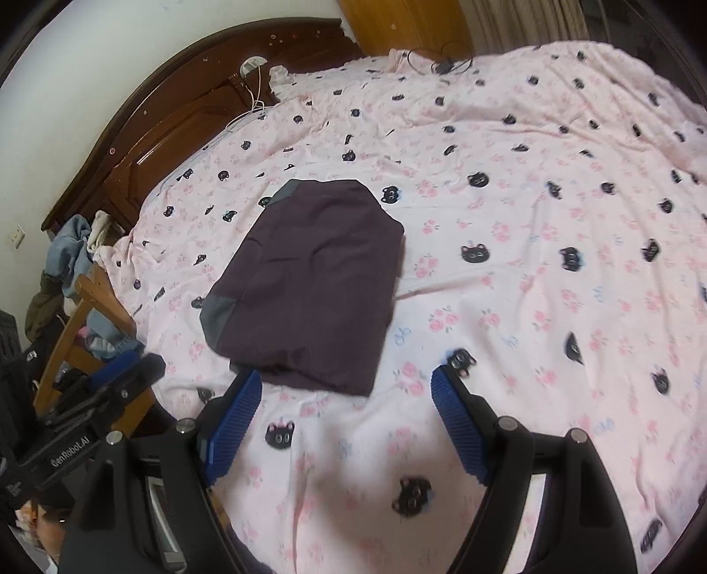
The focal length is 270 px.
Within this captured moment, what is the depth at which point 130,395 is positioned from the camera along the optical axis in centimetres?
11.8

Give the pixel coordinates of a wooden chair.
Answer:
(84, 309)

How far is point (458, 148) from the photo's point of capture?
0.411m

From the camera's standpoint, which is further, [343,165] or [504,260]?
[343,165]

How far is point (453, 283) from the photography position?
24.9 centimetres

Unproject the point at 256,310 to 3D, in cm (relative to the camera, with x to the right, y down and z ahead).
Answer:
(-7.5, 1.1, 22.3)

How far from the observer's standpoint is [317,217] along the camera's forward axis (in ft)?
0.780

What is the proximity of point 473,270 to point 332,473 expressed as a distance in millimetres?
221

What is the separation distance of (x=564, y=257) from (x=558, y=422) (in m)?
0.177

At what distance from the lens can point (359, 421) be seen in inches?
8.14

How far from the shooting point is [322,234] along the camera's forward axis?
23.3 cm

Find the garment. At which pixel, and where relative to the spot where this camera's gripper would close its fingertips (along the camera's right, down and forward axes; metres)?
(309, 278), offset (-0.031, -0.053, 0.096)

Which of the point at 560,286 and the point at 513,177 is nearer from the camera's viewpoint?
the point at 560,286

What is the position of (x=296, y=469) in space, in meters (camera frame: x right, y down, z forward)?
(-0.040, 0.141, 0.192)

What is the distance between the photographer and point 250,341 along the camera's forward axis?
8.57 inches

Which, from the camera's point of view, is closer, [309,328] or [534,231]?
[309,328]

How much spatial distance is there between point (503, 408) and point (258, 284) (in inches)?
8.86

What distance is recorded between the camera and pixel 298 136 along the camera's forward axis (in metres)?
0.685

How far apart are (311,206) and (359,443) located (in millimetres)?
208
